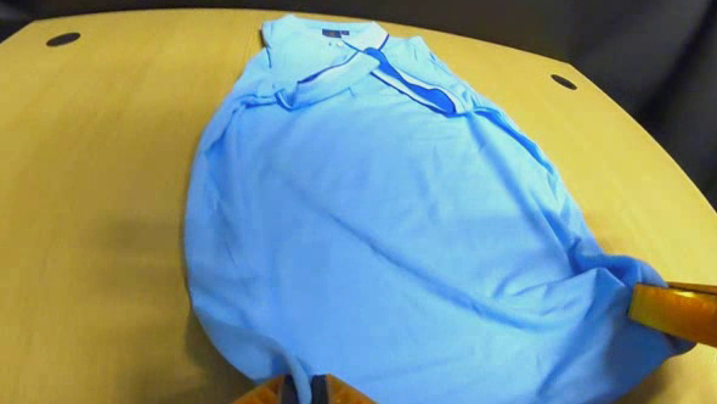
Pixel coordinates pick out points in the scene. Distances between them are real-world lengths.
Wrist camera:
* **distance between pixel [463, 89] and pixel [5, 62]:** 24.2 inches
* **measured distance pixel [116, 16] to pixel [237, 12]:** 8.1 inches
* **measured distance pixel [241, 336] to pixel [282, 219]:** 4.0 inches
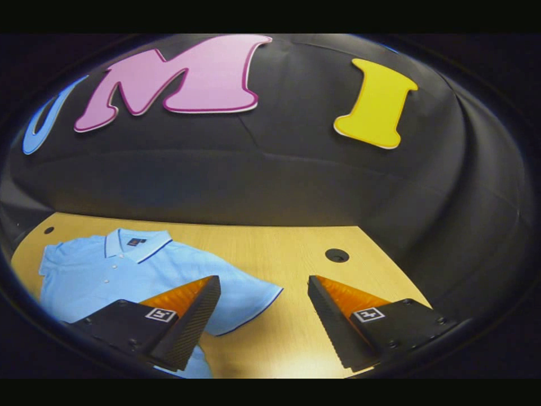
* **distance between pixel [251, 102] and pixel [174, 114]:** 5.2 inches
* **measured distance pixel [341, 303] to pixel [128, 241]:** 17.4 inches
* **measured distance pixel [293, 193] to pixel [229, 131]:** 8.2 inches
